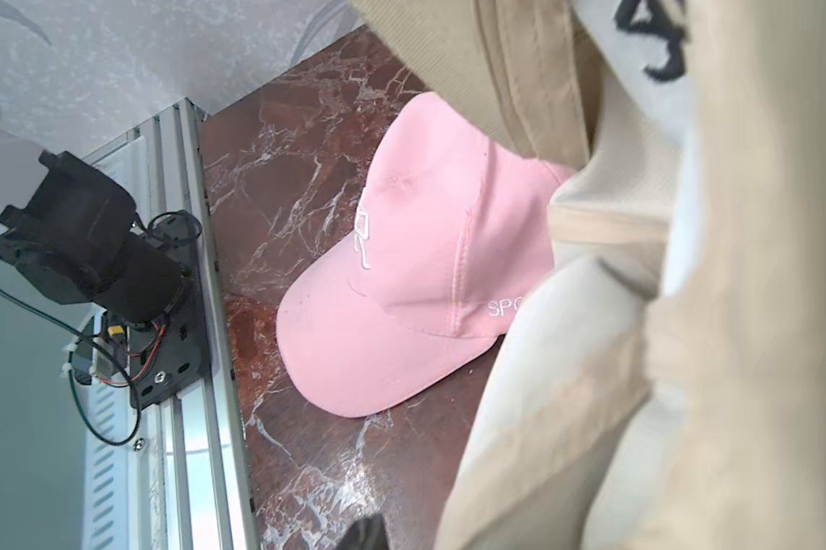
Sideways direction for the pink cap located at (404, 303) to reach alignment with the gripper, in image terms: right.
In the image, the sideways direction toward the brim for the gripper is left.
